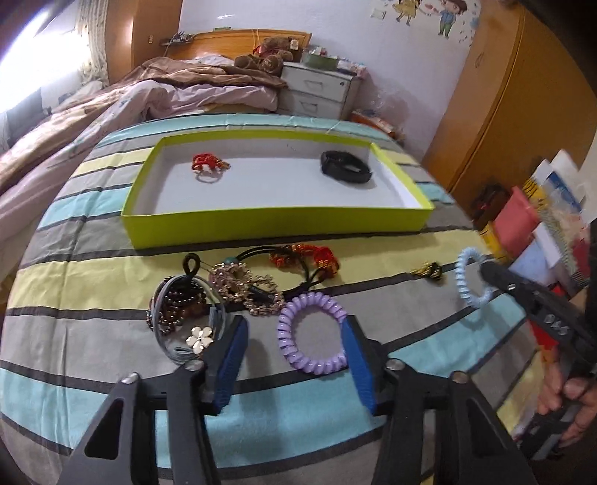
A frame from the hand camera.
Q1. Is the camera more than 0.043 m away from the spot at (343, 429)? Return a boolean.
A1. True

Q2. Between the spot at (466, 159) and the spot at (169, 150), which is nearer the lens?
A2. spot at (169, 150)

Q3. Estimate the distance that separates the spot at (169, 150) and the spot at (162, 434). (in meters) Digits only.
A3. 0.28

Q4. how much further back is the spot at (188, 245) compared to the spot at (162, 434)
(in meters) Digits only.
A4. 0.08

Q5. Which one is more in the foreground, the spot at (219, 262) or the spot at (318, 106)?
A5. spot at (219, 262)

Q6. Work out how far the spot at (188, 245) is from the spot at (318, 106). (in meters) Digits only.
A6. 1.26

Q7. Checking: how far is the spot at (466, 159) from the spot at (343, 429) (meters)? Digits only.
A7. 1.02

